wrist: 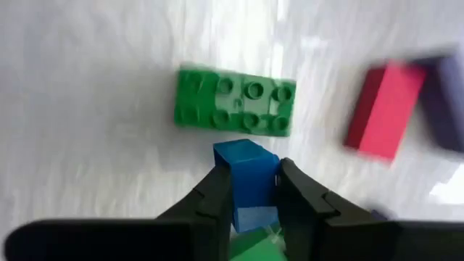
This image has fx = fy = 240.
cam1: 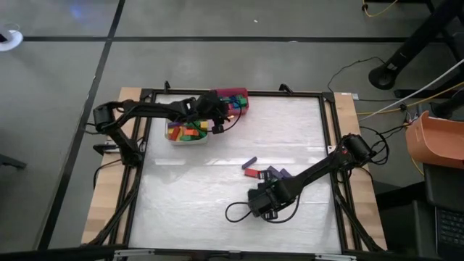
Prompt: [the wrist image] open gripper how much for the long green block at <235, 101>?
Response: 3.0 cm

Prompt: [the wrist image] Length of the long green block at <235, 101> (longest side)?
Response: 6.1 cm

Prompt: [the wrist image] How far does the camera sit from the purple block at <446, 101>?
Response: 15.1 cm

